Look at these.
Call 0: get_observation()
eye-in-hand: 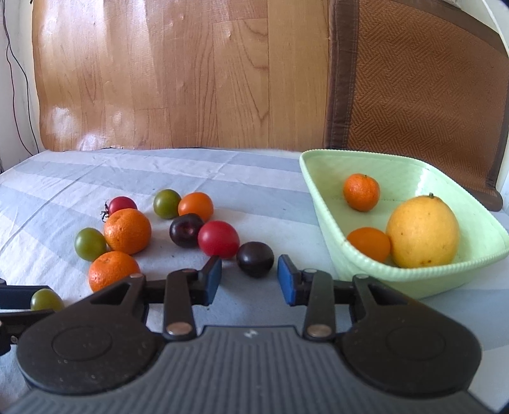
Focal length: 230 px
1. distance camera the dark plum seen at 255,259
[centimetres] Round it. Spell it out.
fifteen centimetres
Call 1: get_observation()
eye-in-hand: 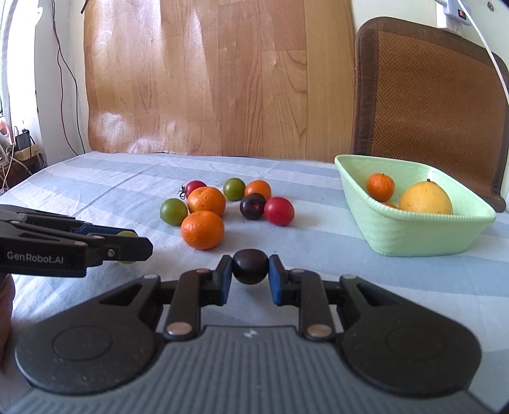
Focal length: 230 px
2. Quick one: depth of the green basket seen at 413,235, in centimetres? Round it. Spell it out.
sixteen centimetres
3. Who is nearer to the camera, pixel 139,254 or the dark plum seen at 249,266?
the dark plum seen at 249,266
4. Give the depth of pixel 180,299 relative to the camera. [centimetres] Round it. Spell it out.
seven centimetres
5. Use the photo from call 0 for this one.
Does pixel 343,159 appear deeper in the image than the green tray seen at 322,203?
yes
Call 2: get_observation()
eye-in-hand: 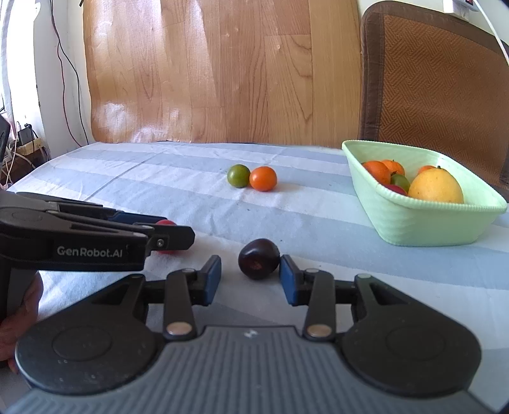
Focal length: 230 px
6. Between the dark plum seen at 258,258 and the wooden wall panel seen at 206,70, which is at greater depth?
the wooden wall panel
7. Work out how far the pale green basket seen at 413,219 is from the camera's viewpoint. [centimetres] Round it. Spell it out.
fifteen centimetres
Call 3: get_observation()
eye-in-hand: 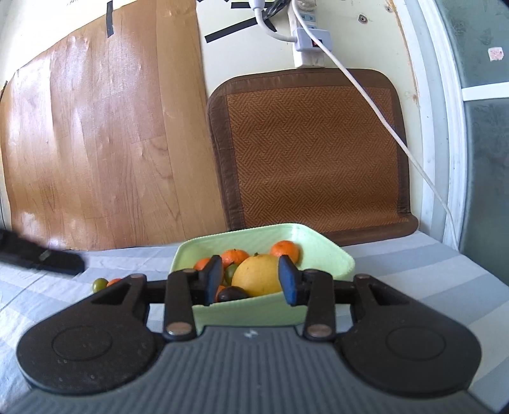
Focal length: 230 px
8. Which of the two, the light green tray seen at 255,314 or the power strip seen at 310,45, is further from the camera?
the power strip
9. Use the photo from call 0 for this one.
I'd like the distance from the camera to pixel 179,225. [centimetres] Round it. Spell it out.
eighteen centimetres
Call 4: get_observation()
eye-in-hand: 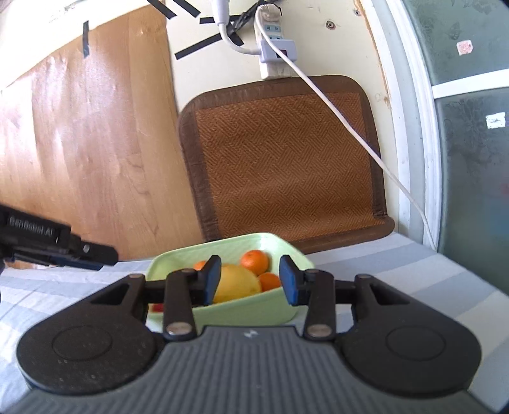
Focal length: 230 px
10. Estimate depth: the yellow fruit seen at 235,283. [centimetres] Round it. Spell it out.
twenty-one centimetres
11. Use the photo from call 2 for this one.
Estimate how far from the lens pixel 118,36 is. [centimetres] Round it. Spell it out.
forty-five centimetres
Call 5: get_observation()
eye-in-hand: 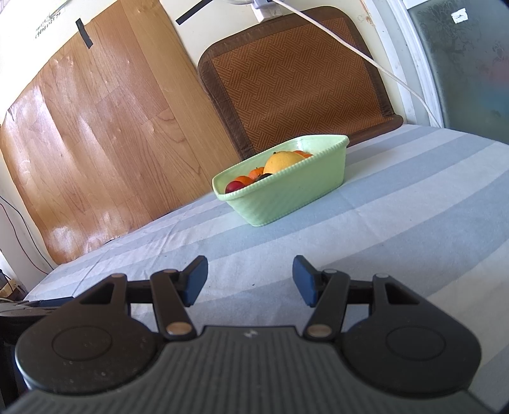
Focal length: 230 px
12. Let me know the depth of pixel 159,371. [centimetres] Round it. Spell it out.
four centimetres
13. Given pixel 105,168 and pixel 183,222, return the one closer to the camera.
pixel 183,222
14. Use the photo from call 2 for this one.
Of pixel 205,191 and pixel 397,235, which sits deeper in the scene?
pixel 205,191
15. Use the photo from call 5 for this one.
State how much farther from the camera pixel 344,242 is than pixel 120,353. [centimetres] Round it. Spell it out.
fourteen centimetres
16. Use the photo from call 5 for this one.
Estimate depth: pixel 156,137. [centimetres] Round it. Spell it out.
fifty-one centimetres
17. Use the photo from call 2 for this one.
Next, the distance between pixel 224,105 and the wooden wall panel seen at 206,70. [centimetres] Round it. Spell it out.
nine centimetres
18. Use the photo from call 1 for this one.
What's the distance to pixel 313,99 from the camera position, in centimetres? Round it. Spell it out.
forty-one centimetres
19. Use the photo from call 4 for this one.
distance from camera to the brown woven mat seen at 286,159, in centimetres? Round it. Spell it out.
forty-three centimetres
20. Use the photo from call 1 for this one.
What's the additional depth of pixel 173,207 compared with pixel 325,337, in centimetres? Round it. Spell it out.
nineteen centimetres
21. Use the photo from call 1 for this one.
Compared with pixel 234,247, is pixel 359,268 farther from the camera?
no
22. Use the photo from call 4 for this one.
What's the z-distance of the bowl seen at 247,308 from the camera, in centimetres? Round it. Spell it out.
eighteen centimetres
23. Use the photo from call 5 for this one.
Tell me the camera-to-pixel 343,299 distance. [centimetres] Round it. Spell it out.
seven centimetres
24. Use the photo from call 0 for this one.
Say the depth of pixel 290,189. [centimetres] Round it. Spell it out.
twenty-eight centimetres
